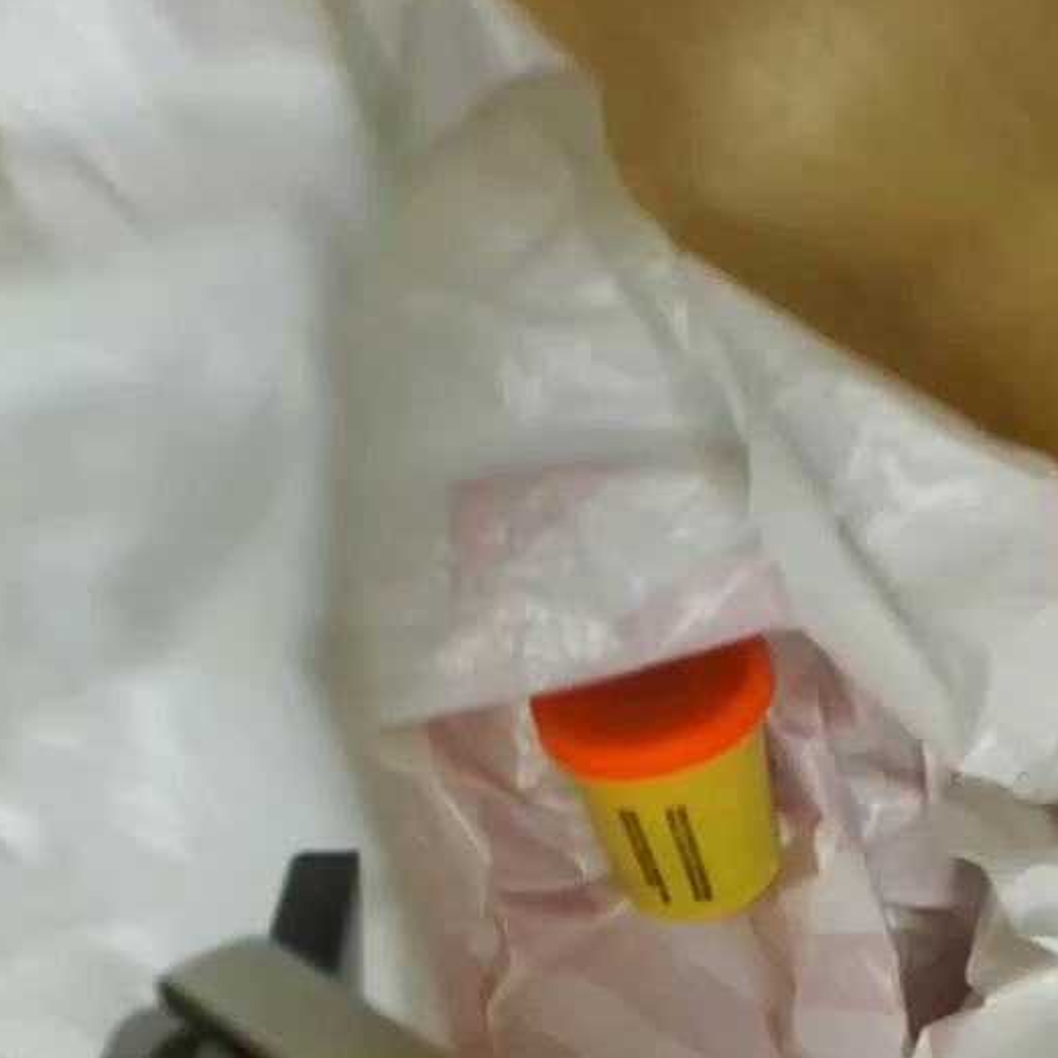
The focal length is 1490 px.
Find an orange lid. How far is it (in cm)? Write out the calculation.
Position in the image: (663, 721)
Edges: (547, 751), (772, 688)
Size in pixels = sqrt((772 - 547)^2 + (751 - 688)^2) = 234 px
True size ≈ 4.7 cm
Distance = focal length * true size / size in pixels = 1490 * 4.7 / 234 = 29.9 cm
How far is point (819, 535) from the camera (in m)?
0.277
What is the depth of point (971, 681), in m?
0.292
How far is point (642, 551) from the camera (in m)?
0.288
